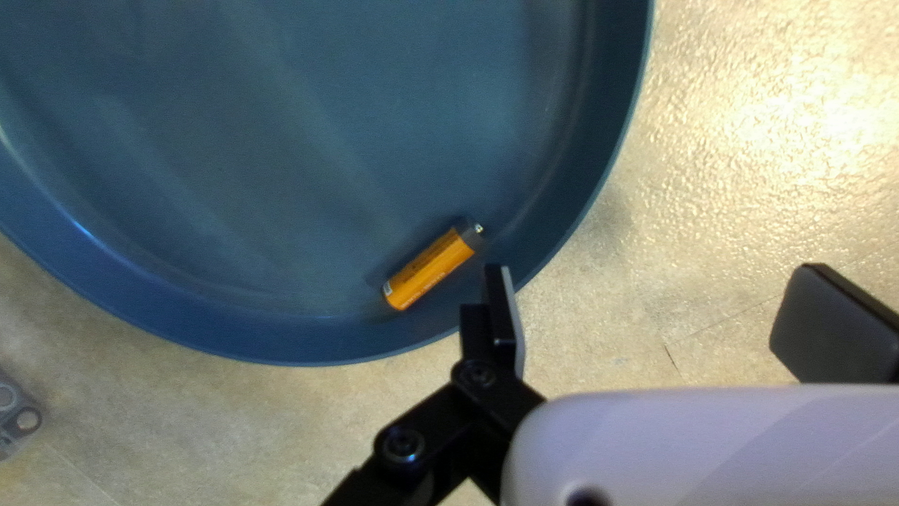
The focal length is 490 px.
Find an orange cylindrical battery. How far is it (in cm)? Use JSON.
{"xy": [457, 245], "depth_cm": 19.2}
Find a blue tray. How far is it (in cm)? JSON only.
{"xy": [254, 141], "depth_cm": 19.1}
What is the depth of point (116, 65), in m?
0.182
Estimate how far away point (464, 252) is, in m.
0.194
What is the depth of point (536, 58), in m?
0.174
